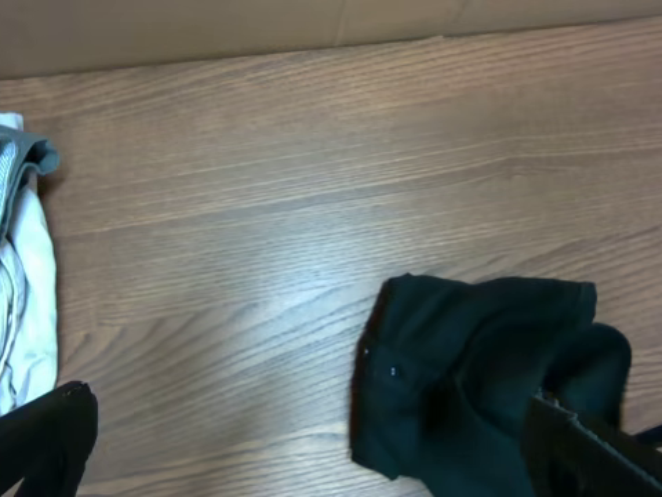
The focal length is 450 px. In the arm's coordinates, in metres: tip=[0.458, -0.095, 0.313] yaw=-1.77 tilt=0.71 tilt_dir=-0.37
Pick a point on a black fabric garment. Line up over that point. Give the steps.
Black fabric garment: at (468, 345)
Spot straight below the gripper: (256, 370)
Gap right in the image ≈ 0.184 m
Gap up in the image ≈ 0.024 m
Image right, in the arm's axes = (cos(yaw), sin(yaw)) = (cos(-1.77), sin(-1.77)) = (-0.198, -0.980)
Image up, in the arm's axes = (-sin(yaw), cos(yaw)) = (0.980, -0.198)
Move = gap right × image right + gap up × image up = 0.184 × (-0.198, -0.980) + 0.024 × (0.980, -0.198) = (-0.013, -0.185) m
Target = tip + move = (0.458, -0.095) + (-0.013, -0.185) = (0.445, -0.280) m
Distance to move = √((-0.013)² + (-0.185)²) = 0.185 m
Lined up before the move (within 0.02 m)? 0.185 ≥ 0.02, so no
